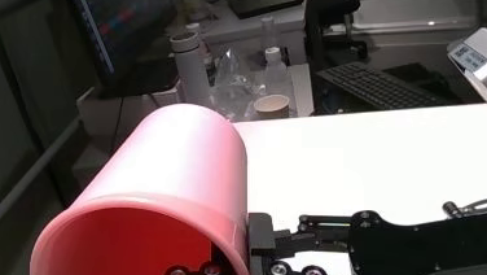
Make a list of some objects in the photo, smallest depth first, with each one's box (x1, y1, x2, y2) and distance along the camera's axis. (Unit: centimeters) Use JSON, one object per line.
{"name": "white paper cup", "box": [254, 95, 290, 119], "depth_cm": 106.3}
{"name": "clear plastic bottle", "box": [264, 47, 297, 117], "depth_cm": 110.9}
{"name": "white thermos bottle", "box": [170, 31, 211, 108], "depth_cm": 114.3}
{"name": "clear plastic bag", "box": [211, 48, 263, 122], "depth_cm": 116.6}
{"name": "black keyboard", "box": [316, 62, 448, 110], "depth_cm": 122.8}
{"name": "clear plastic bottle", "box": [260, 16, 281, 53], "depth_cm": 131.2}

